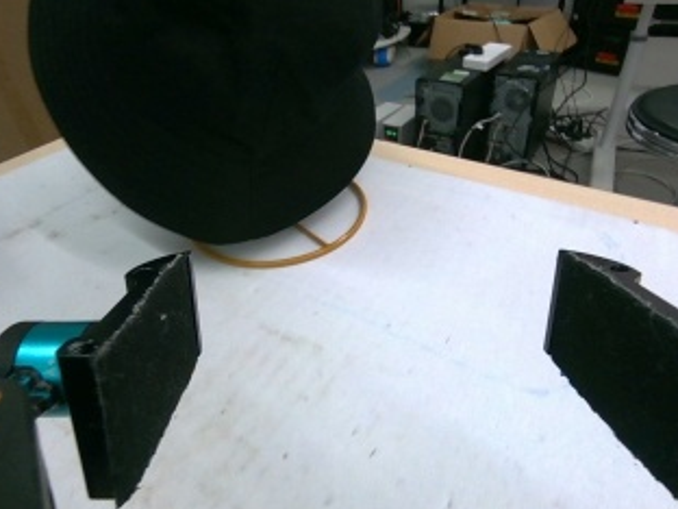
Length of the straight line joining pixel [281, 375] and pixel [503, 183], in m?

0.277

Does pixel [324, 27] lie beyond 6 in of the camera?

Yes

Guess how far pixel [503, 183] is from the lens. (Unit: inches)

17.2

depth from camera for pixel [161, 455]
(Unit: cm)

24.2

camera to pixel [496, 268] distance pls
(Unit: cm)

34.4

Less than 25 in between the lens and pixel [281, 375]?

Yes

